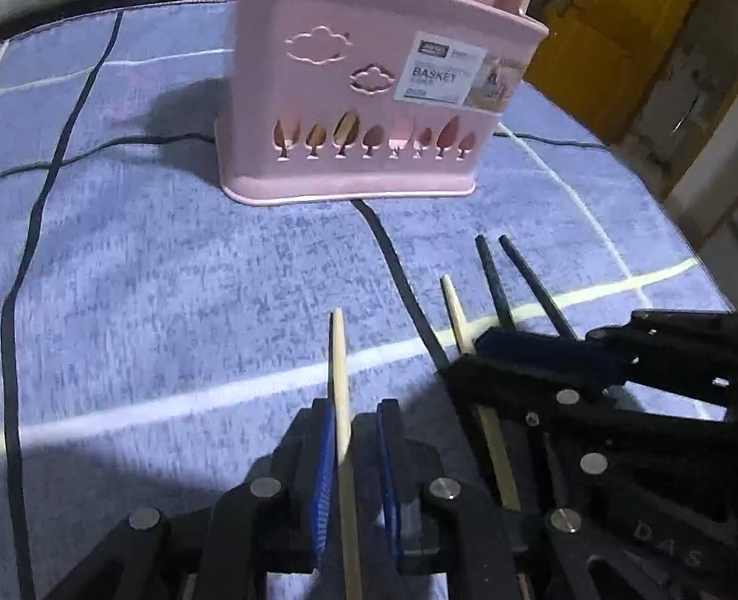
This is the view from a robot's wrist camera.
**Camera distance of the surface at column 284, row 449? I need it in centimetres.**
9.8 centimetres

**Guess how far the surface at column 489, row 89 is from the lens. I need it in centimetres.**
16.9 centimetres

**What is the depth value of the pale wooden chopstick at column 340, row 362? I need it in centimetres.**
13.8 centimetres

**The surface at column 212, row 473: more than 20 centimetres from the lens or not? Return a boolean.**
False

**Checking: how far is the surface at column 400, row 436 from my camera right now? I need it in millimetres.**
99 millimetres

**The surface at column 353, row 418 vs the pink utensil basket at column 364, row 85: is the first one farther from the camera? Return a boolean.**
False

